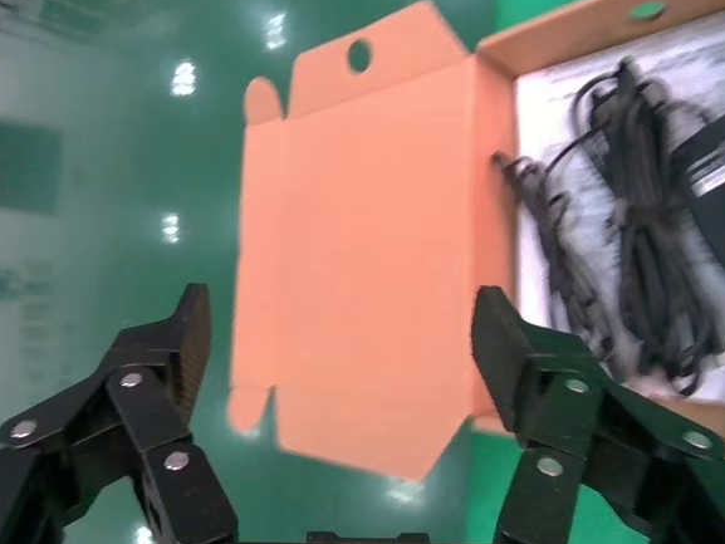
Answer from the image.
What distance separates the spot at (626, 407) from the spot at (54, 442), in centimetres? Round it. Roughly 11 cm in a straight line.
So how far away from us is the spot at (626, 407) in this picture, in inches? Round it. Depth: 4 in.
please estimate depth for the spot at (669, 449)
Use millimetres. 104 mm, roughly.
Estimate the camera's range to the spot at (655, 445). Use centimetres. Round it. Its depth is about 11 cm.
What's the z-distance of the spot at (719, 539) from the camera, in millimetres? Depth: 90 mm.
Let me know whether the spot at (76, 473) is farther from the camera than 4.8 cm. Yes.
